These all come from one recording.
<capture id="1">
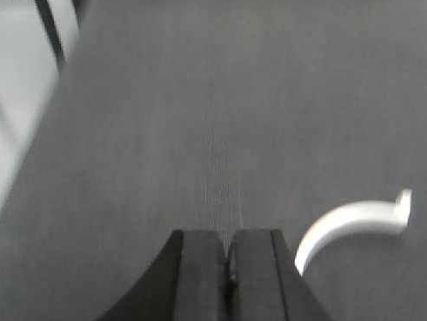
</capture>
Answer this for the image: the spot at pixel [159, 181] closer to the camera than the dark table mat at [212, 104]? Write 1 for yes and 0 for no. 1
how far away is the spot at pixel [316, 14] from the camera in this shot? Around 65.9 centimetres.
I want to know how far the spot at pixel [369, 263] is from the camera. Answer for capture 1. Around 38.1 centimetres.
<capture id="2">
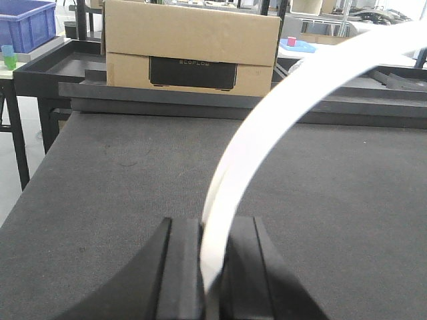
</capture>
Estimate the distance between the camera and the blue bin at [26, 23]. Around 128.7 centimetres.
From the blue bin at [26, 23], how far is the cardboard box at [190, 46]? Around 80.3 centimetres.
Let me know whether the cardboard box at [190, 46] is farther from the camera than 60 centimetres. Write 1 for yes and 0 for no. 1
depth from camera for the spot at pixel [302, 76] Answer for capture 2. Around 8.8 centimetres.
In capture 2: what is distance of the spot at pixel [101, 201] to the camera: Around 57.7 centimetres.
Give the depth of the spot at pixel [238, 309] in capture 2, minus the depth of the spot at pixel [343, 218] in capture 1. -33.7 centimetres.
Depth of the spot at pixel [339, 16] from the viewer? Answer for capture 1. Around 65.6 centimetres.
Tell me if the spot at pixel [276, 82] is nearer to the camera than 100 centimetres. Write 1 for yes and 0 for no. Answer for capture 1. 1
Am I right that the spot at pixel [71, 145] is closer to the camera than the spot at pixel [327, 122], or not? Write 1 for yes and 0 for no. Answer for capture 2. 1
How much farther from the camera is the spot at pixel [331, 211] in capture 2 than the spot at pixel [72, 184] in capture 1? 17.8 centimetres.
